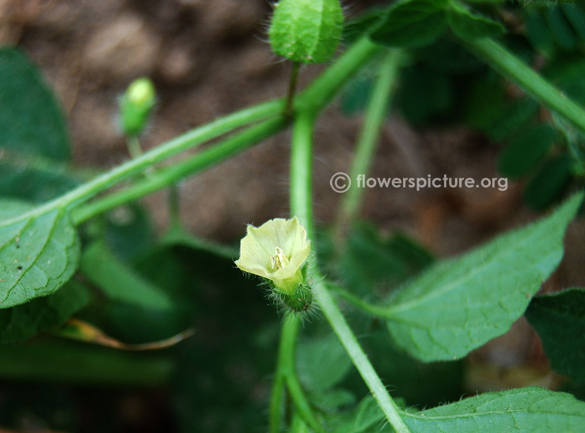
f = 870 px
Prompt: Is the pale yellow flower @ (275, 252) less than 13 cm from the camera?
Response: yes

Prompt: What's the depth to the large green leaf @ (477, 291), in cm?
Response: 10.5 cm

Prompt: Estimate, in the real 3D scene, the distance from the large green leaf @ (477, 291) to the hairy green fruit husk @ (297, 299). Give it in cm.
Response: 2.4 cm

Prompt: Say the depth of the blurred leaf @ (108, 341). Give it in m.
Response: 0.110 m

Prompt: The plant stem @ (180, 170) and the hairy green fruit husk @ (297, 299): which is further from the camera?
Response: the plant stem

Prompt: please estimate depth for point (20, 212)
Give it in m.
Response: 0.107 m

